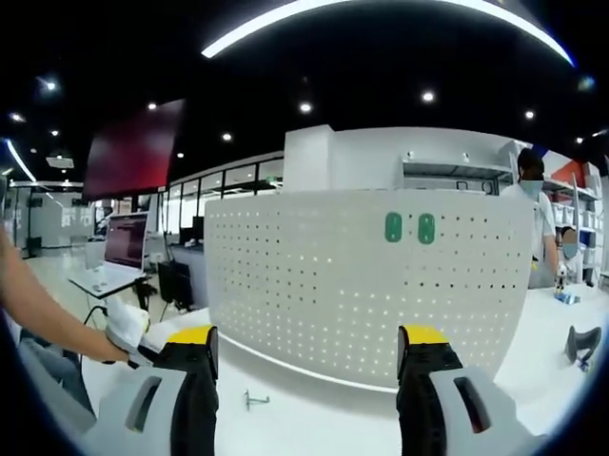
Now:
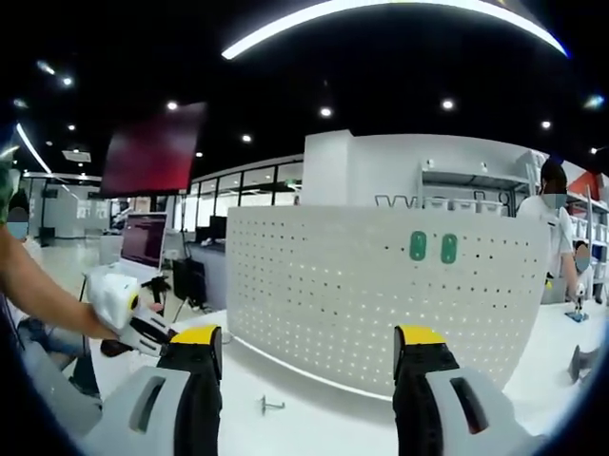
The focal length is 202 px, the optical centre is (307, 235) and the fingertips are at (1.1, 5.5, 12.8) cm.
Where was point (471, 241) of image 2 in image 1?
[449, 221]
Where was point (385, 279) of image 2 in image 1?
[363, 263]
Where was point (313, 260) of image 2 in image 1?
[294, 249]
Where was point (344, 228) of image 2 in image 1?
[320, 213]
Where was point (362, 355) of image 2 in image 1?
[344, 344]
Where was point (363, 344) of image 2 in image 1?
[344, 332]
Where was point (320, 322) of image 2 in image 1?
[300, 312]
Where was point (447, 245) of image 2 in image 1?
[424, 225]
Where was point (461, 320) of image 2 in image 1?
[444, 302]
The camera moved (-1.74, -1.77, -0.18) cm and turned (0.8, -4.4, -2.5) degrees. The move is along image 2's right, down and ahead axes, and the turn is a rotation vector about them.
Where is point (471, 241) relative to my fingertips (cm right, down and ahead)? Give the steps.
Same point in image 1: (449, 221)
Lens distortion: too large to triangulate
Depth ≈ 23.0 cm
Right of the camera ≈ 24.8 cm
Down from the camera ≈ 1.0 cm
From the fingertips = (right, down, depth) - fingertips = (24.8, 1.0, 23.0) - (1.1, 5.5, 12.8) = (23.7, -4.5, 10.2) cm
Is that point where the fingertips would close? no
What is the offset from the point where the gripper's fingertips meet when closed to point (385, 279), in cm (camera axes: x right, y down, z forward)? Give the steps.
Same point in image 1: (363, 263)
Lens distortion: too large to triangulate
Depth ≈ 30.1 cm
Right of the camera ≈ 12.6 cm
Down from the camera ≈ 7.2 cm
From the fingertips = (right, down, depth) - fingertips = (12.6, 7.2, 30.1) - (1.1, 5.5, 12.8) = (11.5, 1.7, 17.3) cm
Is that point where the fingertips would close? no
